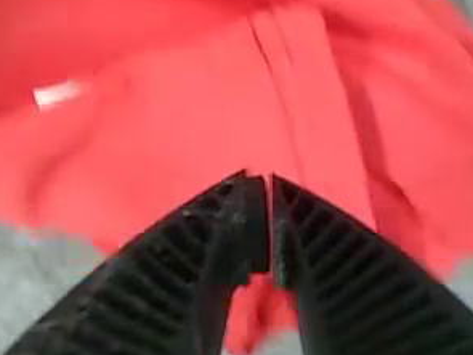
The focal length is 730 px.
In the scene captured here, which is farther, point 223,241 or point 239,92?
point 239,92

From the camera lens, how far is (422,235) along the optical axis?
226mm

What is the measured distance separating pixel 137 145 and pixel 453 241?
0.102 meters

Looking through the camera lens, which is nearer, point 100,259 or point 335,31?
point 335,31

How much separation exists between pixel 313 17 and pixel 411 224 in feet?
0.241

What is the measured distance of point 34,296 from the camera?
25.5 centimetres

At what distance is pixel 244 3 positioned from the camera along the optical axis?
196 mm

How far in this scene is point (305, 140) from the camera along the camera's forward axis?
202mm

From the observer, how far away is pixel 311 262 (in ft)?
0.372

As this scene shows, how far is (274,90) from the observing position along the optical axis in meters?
0.199

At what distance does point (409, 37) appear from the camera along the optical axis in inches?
7.81

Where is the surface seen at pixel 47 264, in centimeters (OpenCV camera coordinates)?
(-6.1, 2.7, 24.9)

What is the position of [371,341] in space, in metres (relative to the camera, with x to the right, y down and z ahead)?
(0.017, 0.021, 0.095)

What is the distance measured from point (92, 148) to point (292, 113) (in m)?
0.057

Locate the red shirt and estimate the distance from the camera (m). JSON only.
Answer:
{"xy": [132, 10], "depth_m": 0.192}

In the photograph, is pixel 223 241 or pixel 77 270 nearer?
pixel 223 241

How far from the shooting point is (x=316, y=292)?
4.15 inches

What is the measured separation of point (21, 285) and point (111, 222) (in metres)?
0.056
